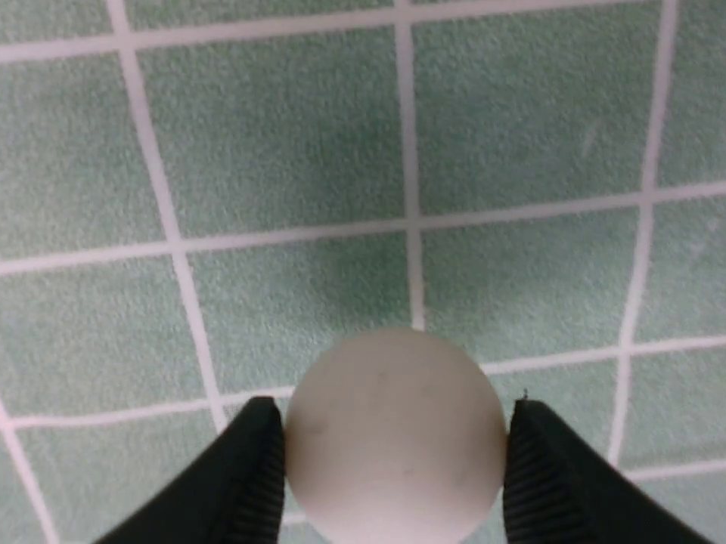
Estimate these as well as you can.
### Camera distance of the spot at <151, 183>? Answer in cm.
That's 13cm.

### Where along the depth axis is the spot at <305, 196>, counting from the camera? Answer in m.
Around 0.13m.

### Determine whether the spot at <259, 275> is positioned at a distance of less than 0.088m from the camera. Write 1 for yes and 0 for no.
0

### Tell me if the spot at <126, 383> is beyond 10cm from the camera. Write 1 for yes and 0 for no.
1

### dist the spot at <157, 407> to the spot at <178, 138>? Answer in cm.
Estimated: 6cm.

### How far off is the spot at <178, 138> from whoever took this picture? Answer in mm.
About 127mm.

